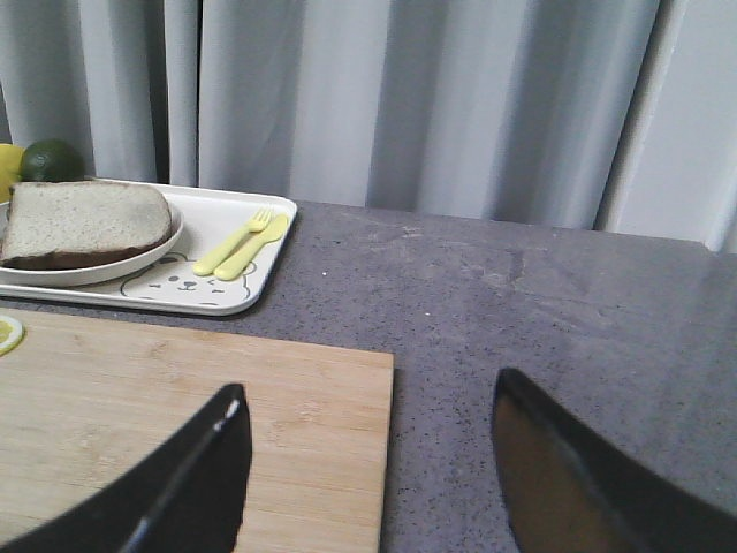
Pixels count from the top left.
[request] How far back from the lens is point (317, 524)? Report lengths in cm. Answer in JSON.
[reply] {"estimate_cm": 29.8}
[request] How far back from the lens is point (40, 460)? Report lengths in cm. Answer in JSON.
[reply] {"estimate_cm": 32.3}
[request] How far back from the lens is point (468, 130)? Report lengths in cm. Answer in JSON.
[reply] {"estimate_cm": 71.6}
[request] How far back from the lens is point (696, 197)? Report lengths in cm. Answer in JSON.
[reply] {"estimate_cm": 69.6}
